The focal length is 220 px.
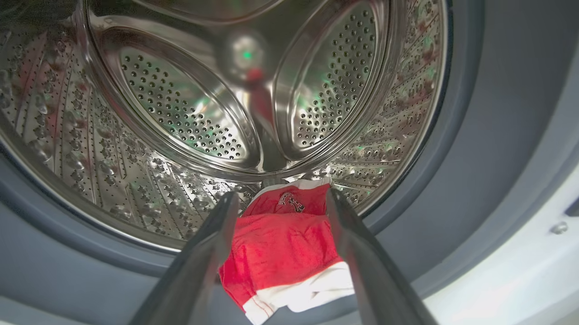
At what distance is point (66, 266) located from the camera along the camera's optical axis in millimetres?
163

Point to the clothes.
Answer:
[280,257]

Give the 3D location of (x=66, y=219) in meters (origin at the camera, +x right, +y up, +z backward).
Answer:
(-0.195, -0.056, -0.186)

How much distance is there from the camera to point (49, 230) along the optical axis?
16.8 centimetres

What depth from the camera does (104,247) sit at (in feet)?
0.646

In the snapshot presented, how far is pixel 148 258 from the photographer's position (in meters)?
0.211

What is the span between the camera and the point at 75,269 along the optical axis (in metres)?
0.166

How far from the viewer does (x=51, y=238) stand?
16.6 cm

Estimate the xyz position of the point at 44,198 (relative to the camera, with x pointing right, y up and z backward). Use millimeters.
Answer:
(-211, -37, -181)

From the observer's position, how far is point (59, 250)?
166 mm

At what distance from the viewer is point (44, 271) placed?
0.488ft
